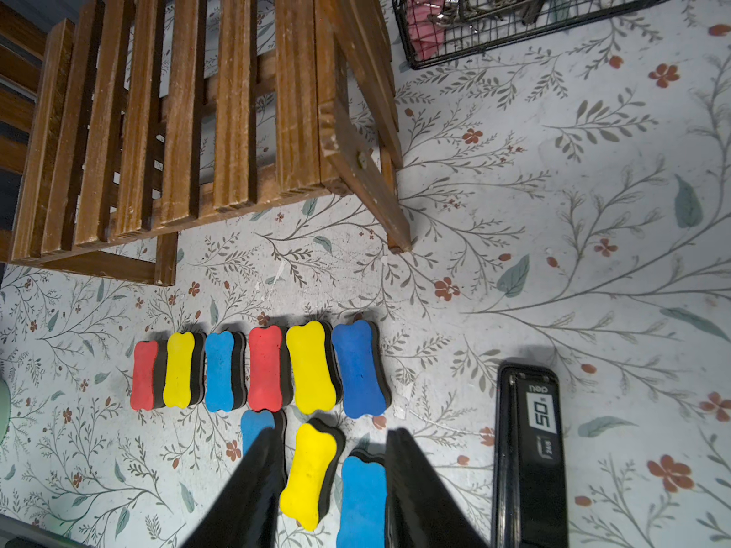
- How far is pixel (389, 44) from where the picture was taken in metres? Tell me briefly.
- Maybe 0.308 m.
- How far is pixel (415, 316) from where the picture was taken in metres? Tell me briefly.
- Maybe 0.269 m.
- How far is pixel (123, 219) from where the picture was taken in metres? Tell me briefly.
- Maybe 0.182 m.
- How far is pixel (243, 92) from where the picture was taken in metres? Tell me briefly.
- Maybe 0.166 m.
